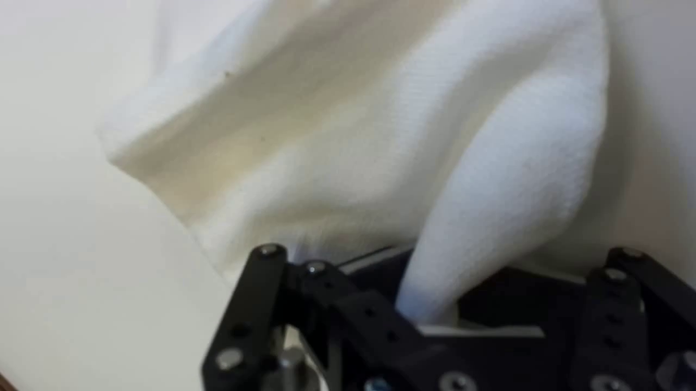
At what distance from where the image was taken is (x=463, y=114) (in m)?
0.126

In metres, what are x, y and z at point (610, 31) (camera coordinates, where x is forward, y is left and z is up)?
(0.122, -0.080, 0.051)

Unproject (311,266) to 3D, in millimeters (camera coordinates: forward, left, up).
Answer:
(122, 12, -21)

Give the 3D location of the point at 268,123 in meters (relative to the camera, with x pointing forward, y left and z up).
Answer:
(0.144, 0.029, 0.027)

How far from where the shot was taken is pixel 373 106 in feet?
0.448

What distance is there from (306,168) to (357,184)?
19 mm

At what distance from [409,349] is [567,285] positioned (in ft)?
0.218

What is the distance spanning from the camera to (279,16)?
0.126 meters

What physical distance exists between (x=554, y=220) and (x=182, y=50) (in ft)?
0.465

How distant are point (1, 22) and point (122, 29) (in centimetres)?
5.4

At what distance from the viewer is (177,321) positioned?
6.87 inches

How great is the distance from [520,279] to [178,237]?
0.131 m

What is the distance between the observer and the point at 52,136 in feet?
0.546

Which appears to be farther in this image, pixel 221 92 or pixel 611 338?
pixel 221 92

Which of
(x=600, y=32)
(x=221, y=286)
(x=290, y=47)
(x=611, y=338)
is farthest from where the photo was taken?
(x=221, y=286)

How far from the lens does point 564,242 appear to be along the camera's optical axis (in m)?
0.135

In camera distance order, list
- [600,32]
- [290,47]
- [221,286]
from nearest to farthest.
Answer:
1. [600,32]
2. [290,47]
3. [221,286]

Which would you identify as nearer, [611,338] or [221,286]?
[611,338]

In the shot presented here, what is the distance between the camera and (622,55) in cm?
12.3

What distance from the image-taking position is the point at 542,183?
0.373 feet

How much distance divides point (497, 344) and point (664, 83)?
0.099m

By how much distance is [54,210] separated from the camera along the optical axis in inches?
6.83

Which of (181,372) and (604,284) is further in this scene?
(181,372)
